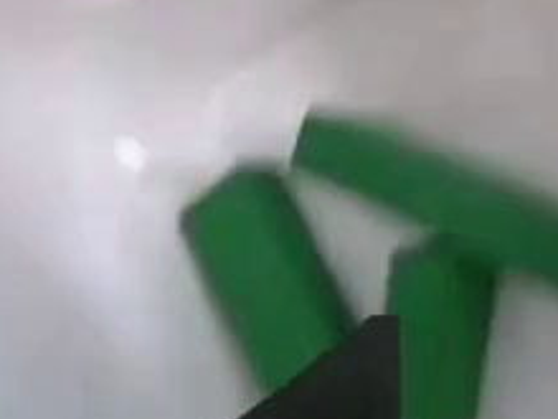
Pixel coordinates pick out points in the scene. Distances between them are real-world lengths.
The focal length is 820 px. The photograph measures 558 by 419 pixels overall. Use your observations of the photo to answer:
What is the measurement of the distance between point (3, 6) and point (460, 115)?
0.310 feet

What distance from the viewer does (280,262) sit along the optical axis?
19.2cm

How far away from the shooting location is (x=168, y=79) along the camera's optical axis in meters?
0.204

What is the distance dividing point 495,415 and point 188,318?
0.286ft

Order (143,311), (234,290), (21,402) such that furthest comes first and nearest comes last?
(143,311) > (234,290) > (21,402)

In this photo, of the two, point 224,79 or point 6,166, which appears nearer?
point 6,166

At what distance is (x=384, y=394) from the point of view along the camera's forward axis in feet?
0.287

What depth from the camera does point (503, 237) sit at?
0.159 meters

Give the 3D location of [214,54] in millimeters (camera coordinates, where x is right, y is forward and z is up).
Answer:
(-14, 201, 36)

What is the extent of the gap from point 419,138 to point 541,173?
0.102 feet

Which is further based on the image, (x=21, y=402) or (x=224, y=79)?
(x=224, y=79)

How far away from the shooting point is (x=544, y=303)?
17.2 centimetres

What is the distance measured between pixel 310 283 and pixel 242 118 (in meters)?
0.050

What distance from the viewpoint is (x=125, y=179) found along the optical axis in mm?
216

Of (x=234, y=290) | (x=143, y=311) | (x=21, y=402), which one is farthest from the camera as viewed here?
(x=143, y=311)

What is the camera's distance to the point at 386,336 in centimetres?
9.7

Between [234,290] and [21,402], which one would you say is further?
[234,290]

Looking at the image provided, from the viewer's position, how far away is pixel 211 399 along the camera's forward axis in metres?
0.223

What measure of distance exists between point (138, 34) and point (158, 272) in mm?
68

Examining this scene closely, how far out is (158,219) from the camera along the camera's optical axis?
0.225 metres

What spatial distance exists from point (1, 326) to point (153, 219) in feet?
0.180

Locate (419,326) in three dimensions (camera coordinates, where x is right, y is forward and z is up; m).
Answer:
(0.030, 0.171, -0.025)

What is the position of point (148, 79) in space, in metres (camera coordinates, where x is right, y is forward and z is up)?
(-0.029, 0.201, 0.030)
